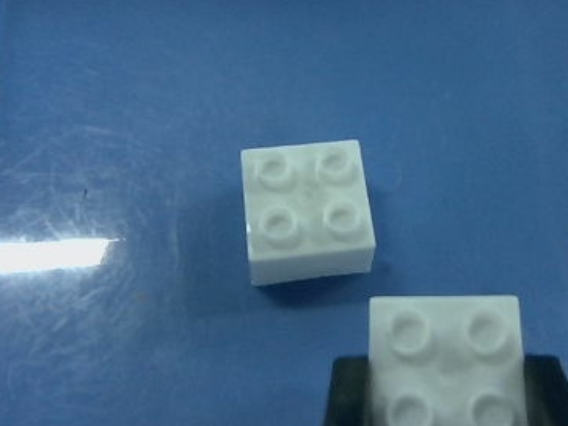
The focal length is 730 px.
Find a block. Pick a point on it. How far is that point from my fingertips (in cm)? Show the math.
Where the fingertips would meet: pixel (446, 401), depth ≈ 16.0 cm
Block: pixel (446, 357), depth ≈ 14.9 cm
Ahead = object depth - fingertip depth = 14.9 - 16.0 = -1.1 cm
Right of the fingertips ≈ -0.1 cm
Down from the fingertips ≈ -1.3 cm
Total distance = √(ahead² + right² + down²) = √((-1.1)² + (-0.1)² + (-1.3)²) = 1.7 cm
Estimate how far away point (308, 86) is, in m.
0.230
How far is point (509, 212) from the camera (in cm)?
21.6
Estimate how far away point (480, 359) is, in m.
0.149
